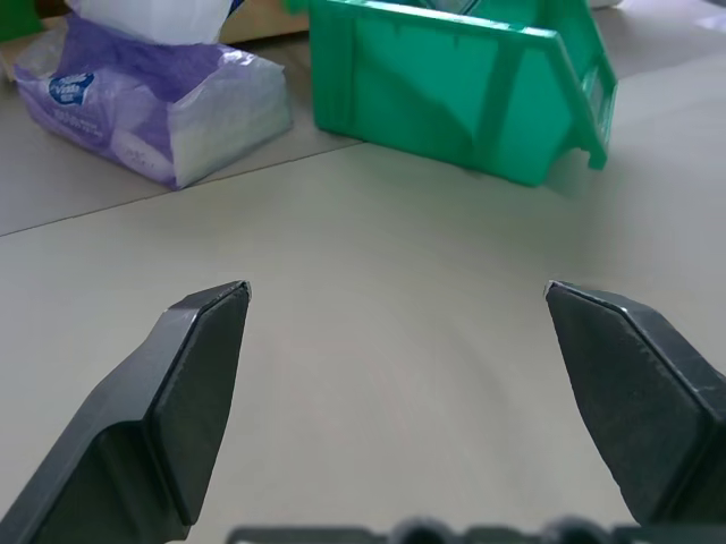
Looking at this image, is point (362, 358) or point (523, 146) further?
point (523, 146)

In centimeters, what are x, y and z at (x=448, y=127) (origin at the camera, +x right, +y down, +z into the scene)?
(4.5, -7.6, 23.3)

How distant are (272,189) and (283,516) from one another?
15.4cm

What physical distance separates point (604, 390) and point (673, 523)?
22 mm

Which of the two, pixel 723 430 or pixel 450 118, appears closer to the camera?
pixel 723 430

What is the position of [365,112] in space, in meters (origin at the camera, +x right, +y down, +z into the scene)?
(0.002, -0.088, 0.245)

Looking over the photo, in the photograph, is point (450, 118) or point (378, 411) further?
point (450, 118)

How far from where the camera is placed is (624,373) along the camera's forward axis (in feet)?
0.246

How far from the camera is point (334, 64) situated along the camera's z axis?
0.233 meters

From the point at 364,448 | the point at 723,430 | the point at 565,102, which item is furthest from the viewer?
the point at 565,102

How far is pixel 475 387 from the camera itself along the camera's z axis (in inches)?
5.90

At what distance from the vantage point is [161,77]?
0.214 m

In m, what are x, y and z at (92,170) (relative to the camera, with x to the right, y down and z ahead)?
(-0.134, -0.051, 0.219)

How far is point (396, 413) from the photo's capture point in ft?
0.463

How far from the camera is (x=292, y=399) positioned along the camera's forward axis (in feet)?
0.462

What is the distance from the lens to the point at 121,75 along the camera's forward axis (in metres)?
0.212

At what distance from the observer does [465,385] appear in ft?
0.492

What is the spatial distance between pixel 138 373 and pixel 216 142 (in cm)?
17.4

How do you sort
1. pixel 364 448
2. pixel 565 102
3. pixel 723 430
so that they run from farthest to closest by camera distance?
1. pixel 565 102
2. pixel 364 448
3. pixel 723 430

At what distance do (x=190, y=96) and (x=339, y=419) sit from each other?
0.157 meters

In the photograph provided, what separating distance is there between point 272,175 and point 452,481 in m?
0.169

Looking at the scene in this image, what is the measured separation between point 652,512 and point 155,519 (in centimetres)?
7.4

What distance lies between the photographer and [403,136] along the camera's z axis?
24.6 cm
